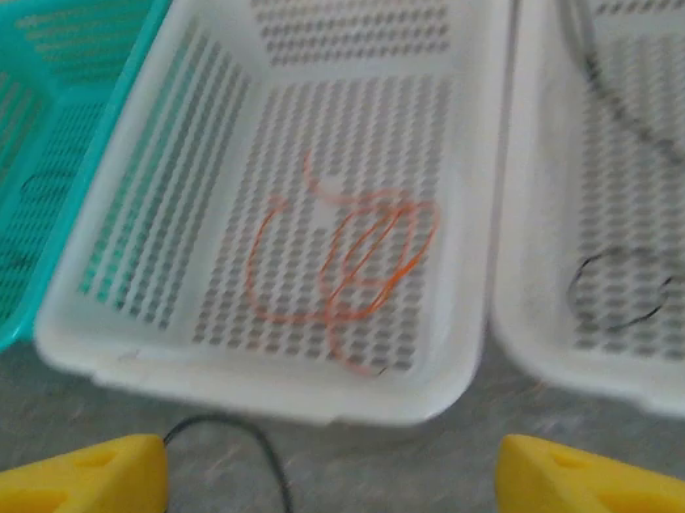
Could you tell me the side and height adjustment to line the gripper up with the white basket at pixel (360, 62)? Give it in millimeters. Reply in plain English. Just 27 mm right and 38 mm up.
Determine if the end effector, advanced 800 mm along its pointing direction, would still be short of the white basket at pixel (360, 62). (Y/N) N.
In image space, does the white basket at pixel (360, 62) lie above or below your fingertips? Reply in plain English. The white basket at pixel (360, 62) appears above the fingertips in the picture.
